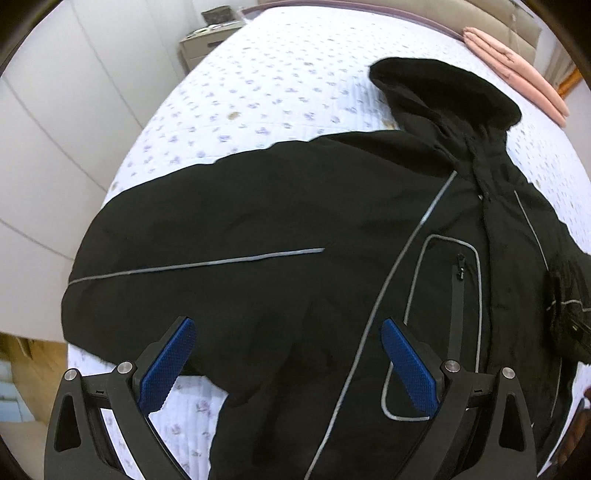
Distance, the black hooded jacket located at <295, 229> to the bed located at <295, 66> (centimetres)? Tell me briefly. It comes to 37.9 cm.
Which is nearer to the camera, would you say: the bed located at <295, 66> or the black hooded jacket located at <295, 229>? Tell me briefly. Should be the black hooded jacket.
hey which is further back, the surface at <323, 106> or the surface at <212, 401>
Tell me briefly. The surface at <323, 106>, I'd say.
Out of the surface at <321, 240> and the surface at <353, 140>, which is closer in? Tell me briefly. the surface at <321, 240>
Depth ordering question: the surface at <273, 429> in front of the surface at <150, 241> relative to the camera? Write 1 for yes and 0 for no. 1
